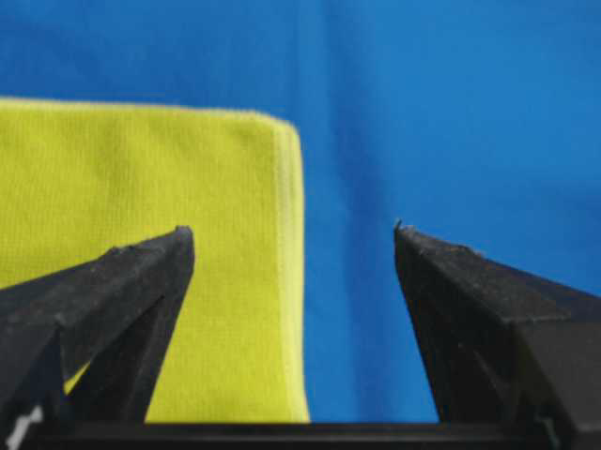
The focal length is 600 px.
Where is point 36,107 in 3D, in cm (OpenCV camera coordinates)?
(-8.5, -3.8, 19.9)

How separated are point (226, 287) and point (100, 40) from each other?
10.7 centimetres

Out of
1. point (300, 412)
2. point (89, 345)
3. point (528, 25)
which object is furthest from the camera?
point (528, 25)

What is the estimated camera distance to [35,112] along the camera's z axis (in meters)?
0.19

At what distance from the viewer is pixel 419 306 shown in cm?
14.4

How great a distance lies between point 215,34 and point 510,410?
17.5 cm

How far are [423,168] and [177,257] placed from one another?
0.333 feet

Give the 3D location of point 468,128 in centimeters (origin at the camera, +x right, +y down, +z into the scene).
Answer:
(6.5, -3.4, 21.7)

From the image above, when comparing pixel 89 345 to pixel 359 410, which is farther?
pixel 359 410

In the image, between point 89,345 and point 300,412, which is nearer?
point 89,345

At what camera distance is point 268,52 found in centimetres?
22.2

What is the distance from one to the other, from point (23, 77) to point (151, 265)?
4.54 inches

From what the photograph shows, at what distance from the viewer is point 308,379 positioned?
18.2cm

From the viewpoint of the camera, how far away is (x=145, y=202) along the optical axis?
0.18 meters

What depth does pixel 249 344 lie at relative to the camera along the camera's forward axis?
173 mm

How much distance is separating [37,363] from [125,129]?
115mm

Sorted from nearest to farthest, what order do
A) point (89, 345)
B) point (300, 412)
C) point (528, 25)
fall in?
point (89, 345)
point (300, 412)
point (528, 25)

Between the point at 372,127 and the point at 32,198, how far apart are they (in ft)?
0.38

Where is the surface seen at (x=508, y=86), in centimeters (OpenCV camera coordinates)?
(8.3, -5.1, 22.7)

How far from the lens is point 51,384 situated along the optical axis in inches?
3.52

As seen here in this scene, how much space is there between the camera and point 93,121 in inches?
7.50

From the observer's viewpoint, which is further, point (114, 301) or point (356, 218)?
point (356, 218)

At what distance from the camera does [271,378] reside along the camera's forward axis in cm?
17.1
